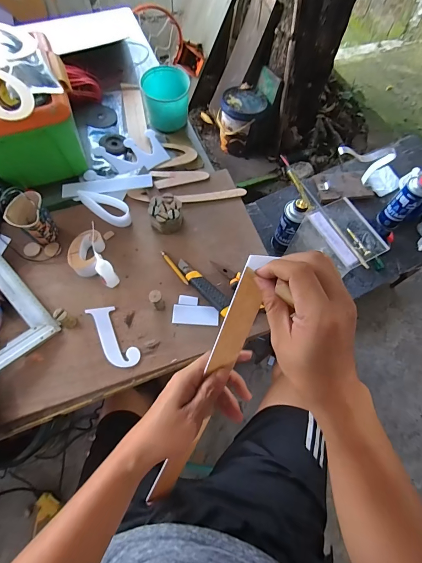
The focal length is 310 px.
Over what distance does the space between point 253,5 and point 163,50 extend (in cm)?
50.4

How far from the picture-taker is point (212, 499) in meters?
0.479

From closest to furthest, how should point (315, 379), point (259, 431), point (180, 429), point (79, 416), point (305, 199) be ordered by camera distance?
point (315, 379)
point (180, 429)
point (259, 431)
point (305, 199)
point (79, 416)

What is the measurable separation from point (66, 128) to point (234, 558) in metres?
0.819

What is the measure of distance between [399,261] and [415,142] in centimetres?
51.2

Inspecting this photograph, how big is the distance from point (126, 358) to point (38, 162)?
1.597 feet

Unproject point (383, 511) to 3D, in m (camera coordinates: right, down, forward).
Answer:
(0.154, 0.205, 0.277)

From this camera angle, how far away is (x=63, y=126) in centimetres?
66.1

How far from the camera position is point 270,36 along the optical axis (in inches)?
53.23

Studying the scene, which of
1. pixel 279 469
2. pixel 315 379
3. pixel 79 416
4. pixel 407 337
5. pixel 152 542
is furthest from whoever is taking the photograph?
pixel 407 337

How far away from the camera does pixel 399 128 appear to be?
2120 mm

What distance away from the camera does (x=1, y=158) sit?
2.150 ft

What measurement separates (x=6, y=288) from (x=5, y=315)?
0.177ft

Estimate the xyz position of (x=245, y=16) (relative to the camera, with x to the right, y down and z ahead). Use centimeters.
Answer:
(16.0, -123.2, 144.7)

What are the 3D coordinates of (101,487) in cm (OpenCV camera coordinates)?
(-11.0, 20.8, 31.4)

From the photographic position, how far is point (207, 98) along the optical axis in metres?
1.815

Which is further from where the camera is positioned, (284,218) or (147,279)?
(284,218)

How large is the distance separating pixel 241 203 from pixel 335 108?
1.518m

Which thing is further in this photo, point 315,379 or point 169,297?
point 169,297

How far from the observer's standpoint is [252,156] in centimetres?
162.5

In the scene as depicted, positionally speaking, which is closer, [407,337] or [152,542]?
[152,542]

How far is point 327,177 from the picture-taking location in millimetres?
1006

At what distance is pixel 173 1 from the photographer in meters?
1.685
